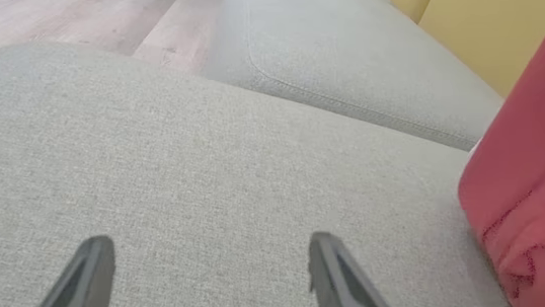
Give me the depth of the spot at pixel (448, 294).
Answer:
30.8 cm
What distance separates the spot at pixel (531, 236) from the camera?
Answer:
29.2 cm
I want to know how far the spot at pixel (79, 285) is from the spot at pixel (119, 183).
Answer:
21.9 cm
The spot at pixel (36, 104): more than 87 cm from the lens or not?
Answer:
no
